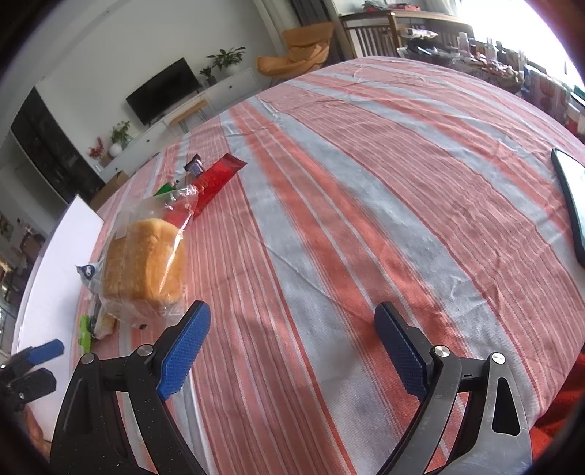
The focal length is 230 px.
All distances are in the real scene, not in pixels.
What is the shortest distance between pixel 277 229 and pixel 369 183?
81 millimetres

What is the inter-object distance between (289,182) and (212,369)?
16.4 centimetres

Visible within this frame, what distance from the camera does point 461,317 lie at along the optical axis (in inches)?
3.45

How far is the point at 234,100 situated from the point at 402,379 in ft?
9.35

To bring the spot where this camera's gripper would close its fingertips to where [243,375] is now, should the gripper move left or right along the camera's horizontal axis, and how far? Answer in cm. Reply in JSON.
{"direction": "left", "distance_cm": 2.8}

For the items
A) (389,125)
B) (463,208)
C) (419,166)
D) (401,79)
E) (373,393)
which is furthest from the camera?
(401,79)

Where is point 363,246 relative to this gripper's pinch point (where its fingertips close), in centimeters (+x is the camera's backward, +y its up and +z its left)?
(-0.7, 3.4, -4.6)

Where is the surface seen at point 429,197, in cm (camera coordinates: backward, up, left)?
(-13.7, 3.2, -10.1)

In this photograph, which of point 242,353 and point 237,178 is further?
point 237,178

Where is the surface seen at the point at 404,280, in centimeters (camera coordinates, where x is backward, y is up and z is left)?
(-11.3, -2.1, -6.5)

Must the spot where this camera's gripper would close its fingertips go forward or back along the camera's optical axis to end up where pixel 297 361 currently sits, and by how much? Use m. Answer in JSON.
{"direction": "back", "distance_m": 0.020}

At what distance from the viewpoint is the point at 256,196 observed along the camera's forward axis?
0.676 ft

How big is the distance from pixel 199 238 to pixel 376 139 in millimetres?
199

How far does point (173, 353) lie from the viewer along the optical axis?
0.227ft

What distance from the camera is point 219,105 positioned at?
7.223 ft

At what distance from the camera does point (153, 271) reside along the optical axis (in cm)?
13.9

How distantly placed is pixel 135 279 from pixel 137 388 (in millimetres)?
107

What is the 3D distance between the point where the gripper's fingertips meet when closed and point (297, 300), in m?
0.005

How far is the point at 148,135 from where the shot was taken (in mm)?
2114

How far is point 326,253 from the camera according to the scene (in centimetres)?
14.3

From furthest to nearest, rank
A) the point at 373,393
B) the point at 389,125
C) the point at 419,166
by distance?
the point at 389,125 > the point at 419,166 > the point at 373,393

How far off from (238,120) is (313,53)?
166.8cm

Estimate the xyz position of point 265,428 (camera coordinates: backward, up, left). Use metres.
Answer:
(-0.090, -0.100, 0.013)

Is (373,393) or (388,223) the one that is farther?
(388,223)

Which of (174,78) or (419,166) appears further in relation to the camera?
(174,78)

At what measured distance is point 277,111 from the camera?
1.090 feet

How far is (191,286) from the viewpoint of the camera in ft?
0.56
